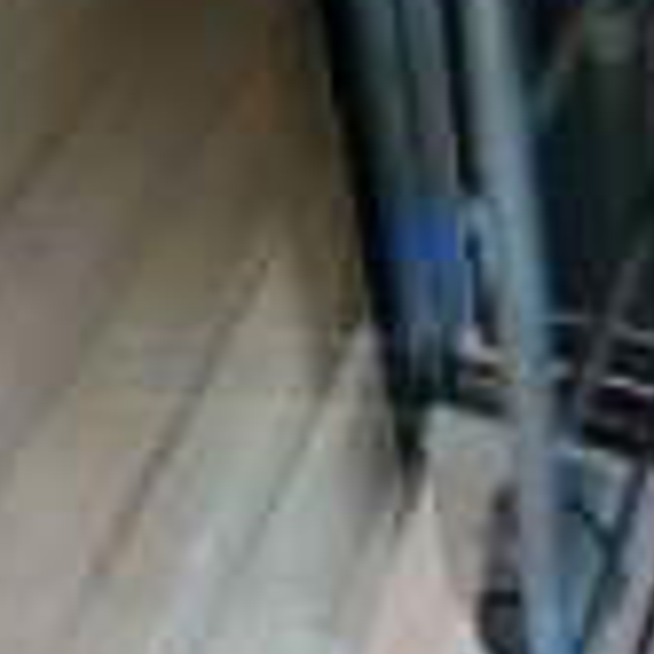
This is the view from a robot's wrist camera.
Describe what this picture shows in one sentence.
A blurry close-up shows a pale wood-grain surface with dark lines on the left, and dark upright parts, a grey pole and small bright blue marks on the right.
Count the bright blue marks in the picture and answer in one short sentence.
There are three bright blue marks.
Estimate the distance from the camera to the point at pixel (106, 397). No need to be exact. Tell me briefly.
Maybe 16 centimeters.
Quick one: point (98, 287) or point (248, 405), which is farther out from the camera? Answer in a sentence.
Point (248, 405) is the more distant one.
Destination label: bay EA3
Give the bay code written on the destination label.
Bay EA3
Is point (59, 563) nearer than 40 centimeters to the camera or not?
Yes
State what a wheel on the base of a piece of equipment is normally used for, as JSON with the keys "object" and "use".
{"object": "wheel", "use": "letting the equipment be rolled from place to place"}
